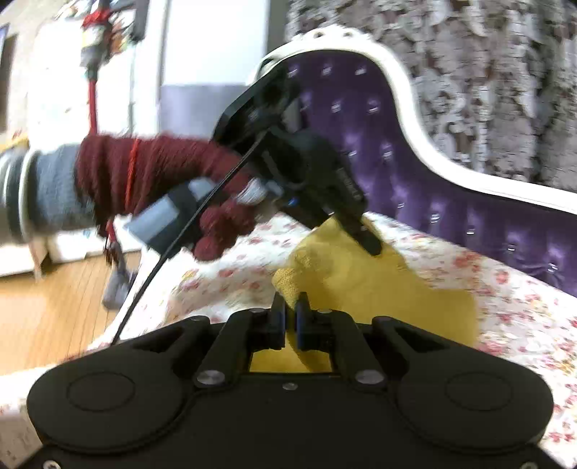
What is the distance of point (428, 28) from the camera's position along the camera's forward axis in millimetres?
407

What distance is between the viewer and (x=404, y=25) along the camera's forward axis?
490mm

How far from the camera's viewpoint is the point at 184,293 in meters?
0.330

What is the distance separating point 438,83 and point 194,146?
55.0cm

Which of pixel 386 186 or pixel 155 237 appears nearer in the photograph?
pixel 155 237

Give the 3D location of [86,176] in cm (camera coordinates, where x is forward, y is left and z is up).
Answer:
(16.4, 16.2, 4.8)

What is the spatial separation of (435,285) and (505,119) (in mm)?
371

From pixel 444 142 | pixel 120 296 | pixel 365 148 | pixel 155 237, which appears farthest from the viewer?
pixel 120 296

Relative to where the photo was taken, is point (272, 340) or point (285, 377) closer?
point (285, 377)

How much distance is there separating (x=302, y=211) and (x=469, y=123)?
47.6cm

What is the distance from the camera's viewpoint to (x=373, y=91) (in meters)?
0.582

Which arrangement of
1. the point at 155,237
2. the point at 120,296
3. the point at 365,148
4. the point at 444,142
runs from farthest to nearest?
the point at 120,296 → the point at 365,148 → the point at 444,142 → the point at 155,237

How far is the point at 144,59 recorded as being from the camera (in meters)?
0.724

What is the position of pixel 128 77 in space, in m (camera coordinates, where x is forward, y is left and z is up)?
(0.793, 0.656, 0.639)

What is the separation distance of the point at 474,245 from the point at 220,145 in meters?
0.487

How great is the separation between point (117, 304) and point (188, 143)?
849 mm

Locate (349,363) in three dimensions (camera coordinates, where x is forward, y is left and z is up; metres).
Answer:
(0.062, -0.015, -0.032)

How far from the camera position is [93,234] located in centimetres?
101.9

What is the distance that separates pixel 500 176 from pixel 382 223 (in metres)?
0.280

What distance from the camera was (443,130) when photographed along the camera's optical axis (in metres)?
0.499

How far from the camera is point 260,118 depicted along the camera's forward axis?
172 millimetres

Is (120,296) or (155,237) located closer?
(155,237)

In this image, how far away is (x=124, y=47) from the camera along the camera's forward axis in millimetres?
754
